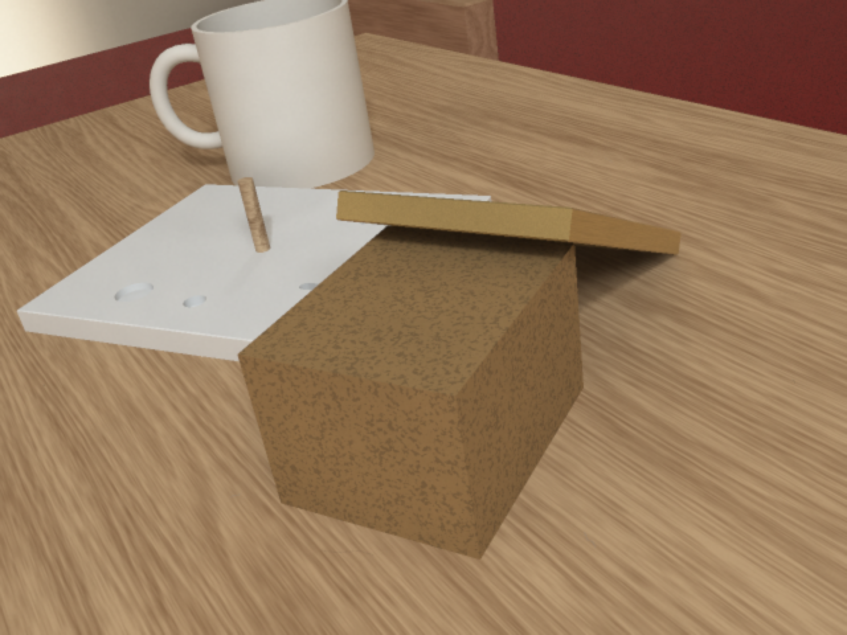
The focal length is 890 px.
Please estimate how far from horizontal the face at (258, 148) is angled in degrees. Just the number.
90

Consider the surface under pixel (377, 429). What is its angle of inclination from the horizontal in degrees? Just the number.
90

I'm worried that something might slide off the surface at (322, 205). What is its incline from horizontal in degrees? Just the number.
0

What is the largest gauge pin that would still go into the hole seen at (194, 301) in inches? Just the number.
0.4

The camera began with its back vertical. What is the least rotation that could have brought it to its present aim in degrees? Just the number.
30

